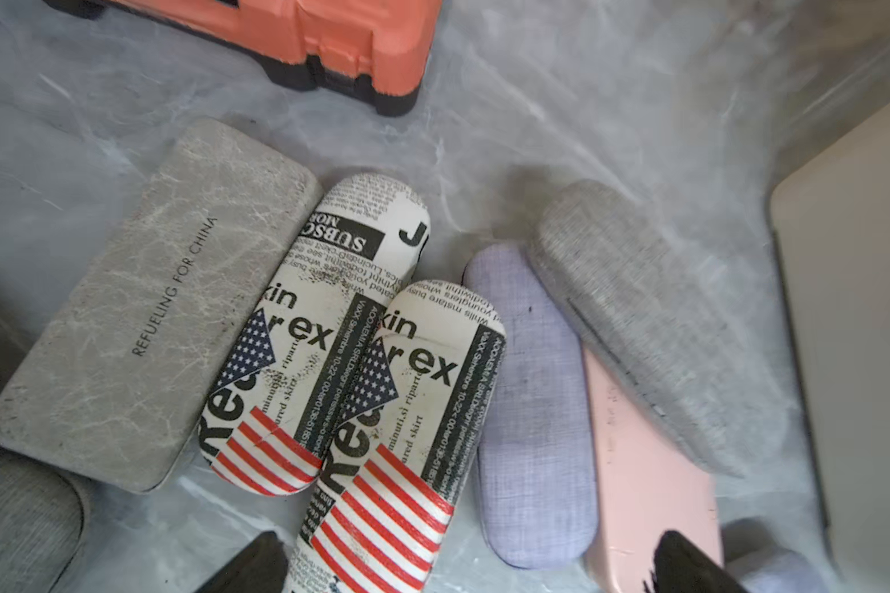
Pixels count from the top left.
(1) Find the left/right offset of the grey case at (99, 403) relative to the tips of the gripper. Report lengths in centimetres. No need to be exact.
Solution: Just about 15 cm left.
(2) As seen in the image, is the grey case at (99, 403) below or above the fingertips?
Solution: In the image, the grey case at (99, 403) is above the fingertips.
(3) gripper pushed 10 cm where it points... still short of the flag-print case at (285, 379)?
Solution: Nope.
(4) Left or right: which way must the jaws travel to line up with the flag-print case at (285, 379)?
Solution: It's left for the flag-print case at (285, 379).
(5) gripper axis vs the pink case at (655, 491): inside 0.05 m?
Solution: Nope.
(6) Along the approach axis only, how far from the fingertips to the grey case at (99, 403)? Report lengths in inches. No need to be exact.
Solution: Approx. 3 in.
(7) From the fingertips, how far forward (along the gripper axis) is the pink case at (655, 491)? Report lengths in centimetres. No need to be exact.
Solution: Roughly 8 cm ahead of the tips.
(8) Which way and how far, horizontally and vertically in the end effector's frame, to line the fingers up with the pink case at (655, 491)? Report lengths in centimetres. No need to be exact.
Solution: Move the gripper 10 cm right and 7 cm down.
